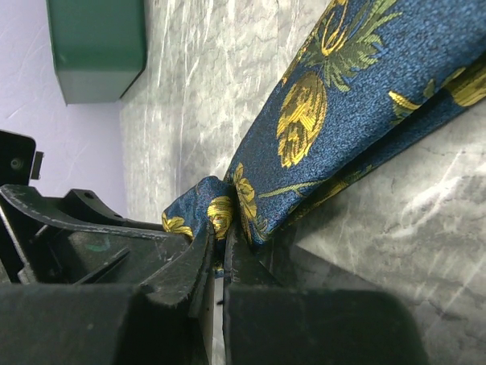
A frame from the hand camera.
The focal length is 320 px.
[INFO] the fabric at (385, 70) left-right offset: right by 3.6 cm
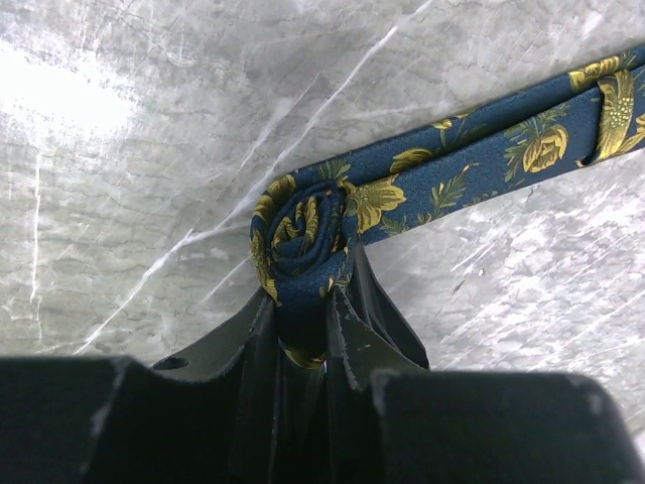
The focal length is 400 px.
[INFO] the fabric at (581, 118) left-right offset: right by 12.5 cm
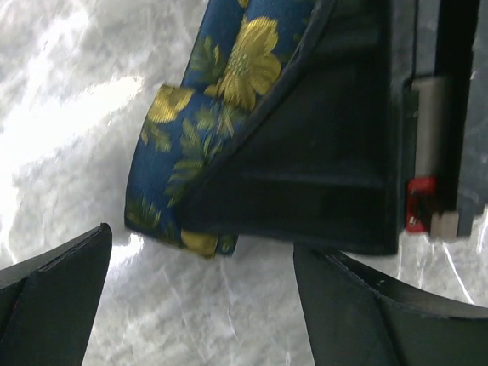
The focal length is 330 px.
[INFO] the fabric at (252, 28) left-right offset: right by 2.1 cm
